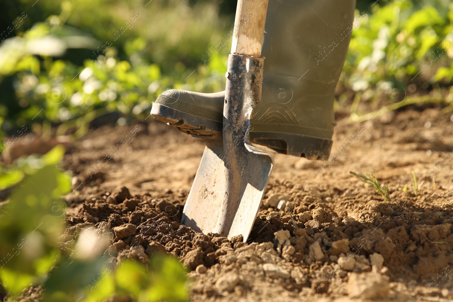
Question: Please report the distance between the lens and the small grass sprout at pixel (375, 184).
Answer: about 36.2in

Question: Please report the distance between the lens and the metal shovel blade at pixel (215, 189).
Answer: about 35.8in

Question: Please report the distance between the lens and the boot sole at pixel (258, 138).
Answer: about 36.1in

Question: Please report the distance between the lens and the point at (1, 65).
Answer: about 43.4in

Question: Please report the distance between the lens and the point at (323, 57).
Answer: about 37.3in

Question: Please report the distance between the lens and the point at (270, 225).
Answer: about 32.3in

